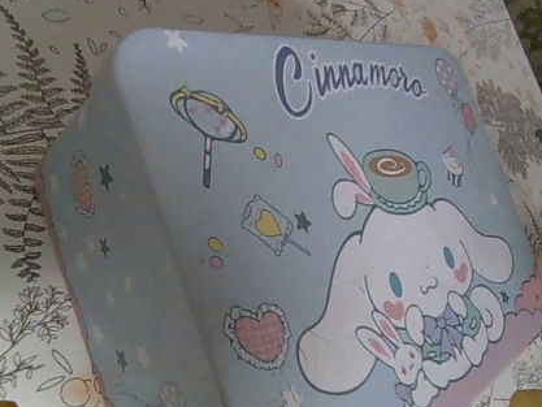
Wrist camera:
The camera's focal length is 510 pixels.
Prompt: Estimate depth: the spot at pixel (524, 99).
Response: Around 49.0 cm.

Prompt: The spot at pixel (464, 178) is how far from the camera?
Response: Around 20.4 cm.

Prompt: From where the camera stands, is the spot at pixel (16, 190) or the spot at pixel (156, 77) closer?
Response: The spot at pixel (156, 77).

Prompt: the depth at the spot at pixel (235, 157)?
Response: Around 12.9 cm.

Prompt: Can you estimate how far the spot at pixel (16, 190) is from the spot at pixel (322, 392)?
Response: Around 11.8 cm.

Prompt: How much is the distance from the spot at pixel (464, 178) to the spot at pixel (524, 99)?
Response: Around 34.0 cm.

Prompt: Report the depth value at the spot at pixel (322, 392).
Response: Around 12.4 cm.

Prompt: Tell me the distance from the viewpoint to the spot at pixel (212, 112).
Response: Around 12.9 cm.

